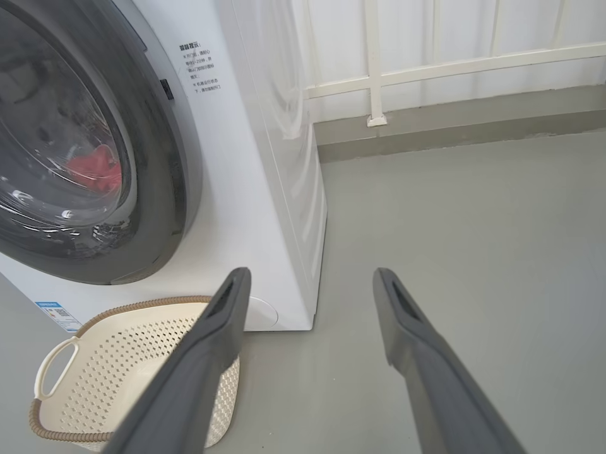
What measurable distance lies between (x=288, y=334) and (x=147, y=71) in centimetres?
47.0

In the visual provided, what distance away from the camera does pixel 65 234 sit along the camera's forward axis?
43.6cm

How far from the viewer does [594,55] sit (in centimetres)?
91.6

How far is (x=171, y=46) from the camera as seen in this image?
0.952 ft

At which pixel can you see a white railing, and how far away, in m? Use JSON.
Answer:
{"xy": [372, 62], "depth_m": 0.989}

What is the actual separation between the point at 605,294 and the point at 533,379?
217mm

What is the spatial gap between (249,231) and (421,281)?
37.1 centimetres

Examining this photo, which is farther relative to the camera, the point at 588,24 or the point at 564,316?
the point at 588,24

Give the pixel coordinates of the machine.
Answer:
(310, 273)

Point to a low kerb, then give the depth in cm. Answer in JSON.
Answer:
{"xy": [466, 126], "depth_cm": 95.4}

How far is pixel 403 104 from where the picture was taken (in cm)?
115.2

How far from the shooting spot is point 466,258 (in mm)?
627

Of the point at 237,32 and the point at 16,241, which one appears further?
the point at 16,241

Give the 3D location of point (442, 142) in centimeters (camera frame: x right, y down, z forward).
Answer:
(44.7, -27.0, 99.2)

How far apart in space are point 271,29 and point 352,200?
0.523 metres

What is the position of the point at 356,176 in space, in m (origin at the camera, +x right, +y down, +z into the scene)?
(0.166, -0.157, 0.968)

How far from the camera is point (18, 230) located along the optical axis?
1.414ft

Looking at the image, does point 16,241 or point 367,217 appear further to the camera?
point 367,217

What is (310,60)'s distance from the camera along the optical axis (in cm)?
102.6

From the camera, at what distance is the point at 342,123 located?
1.130 m
